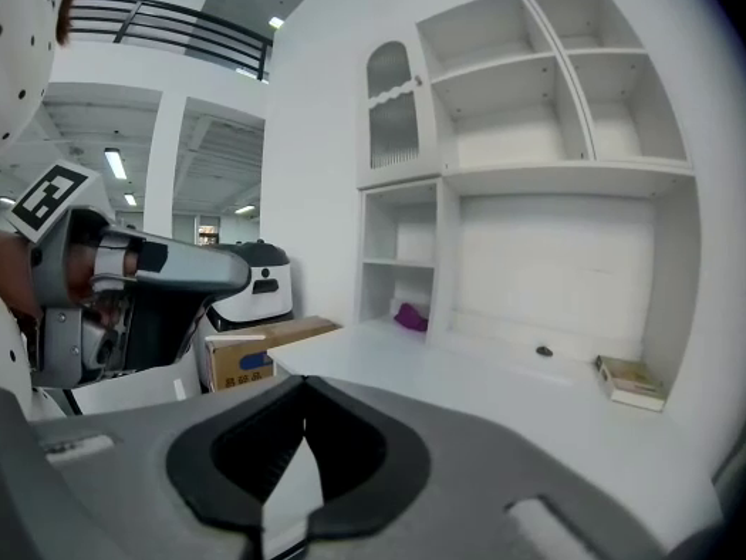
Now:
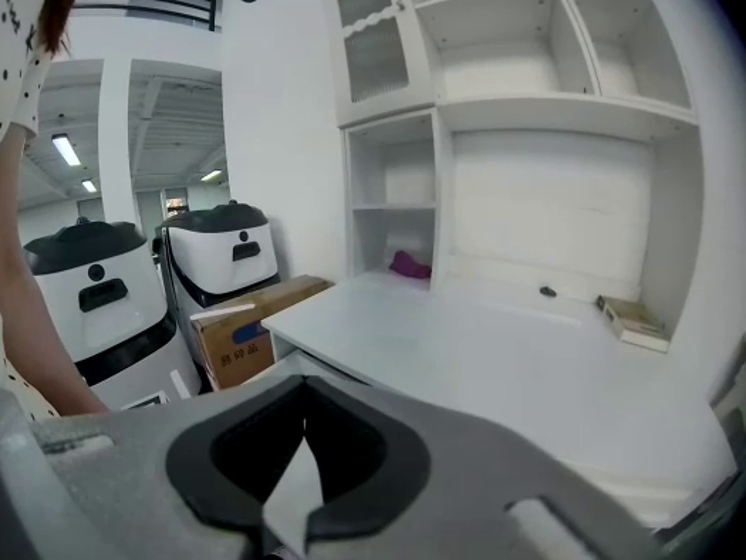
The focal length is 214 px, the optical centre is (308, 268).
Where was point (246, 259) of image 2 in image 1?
[265, 294]
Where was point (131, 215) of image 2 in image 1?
[167, 234]
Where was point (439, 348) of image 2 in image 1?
[419, 394]
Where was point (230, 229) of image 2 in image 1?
[254, 264]
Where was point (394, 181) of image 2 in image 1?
[405, 239]
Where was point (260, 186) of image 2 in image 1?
[286, 229]
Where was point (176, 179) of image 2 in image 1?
[212, 208]
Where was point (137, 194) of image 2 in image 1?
[174, 215]
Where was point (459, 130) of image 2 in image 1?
[466, 194]
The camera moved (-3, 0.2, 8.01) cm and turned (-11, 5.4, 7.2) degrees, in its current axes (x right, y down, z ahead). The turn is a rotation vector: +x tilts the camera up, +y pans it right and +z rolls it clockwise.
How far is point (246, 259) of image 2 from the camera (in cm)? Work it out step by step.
Same point in image 1: (265, 294)
Lens distortion: small
Without the rotation = (265, 294) rotated by (11, -5.4, -7.2) degrees = (245, 260)
Disparity in x = 245 - 246 = -1 px, too small to triangulate
Estimated depth: about 103.9 cm
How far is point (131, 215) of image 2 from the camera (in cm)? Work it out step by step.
Same point in image 1: (167, 234)
Lens distortion: too large to triangulate
Estimated depth: about 119.3 cm
